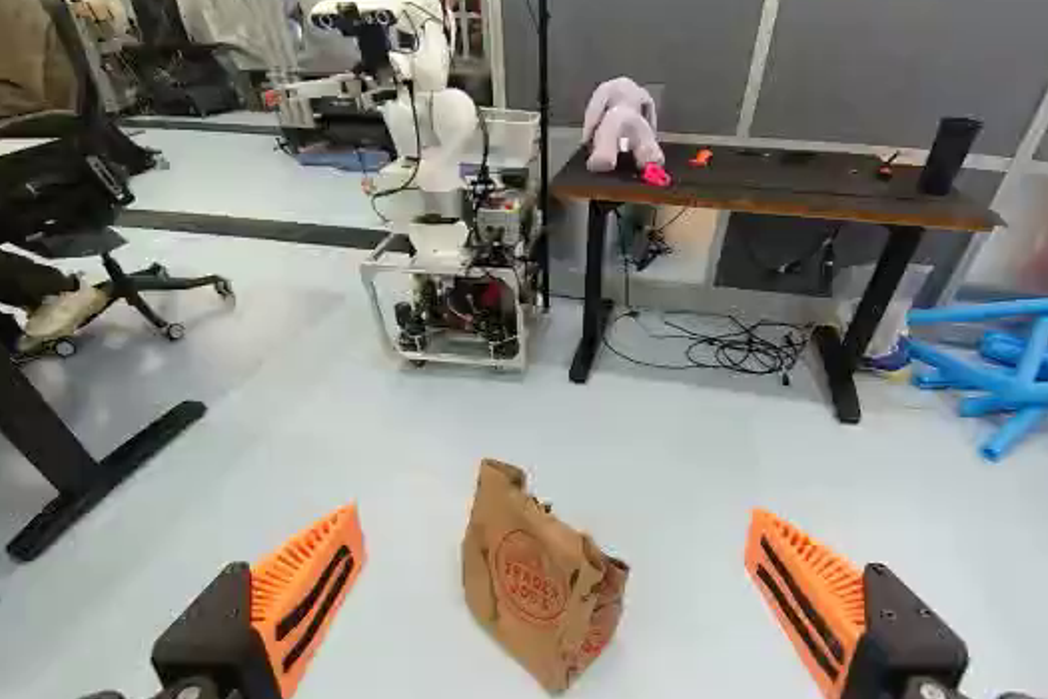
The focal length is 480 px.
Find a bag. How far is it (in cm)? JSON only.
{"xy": [541, 578], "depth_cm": 85.3}
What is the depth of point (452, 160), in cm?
118.7
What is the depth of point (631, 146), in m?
1.27
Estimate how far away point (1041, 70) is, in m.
1.27
